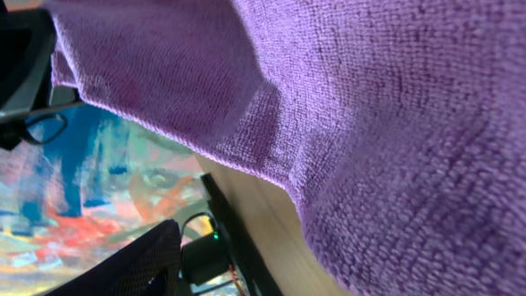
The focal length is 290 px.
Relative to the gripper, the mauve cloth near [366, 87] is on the right.
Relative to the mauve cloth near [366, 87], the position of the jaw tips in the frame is lower.
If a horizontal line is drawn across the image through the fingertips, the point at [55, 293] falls below it.
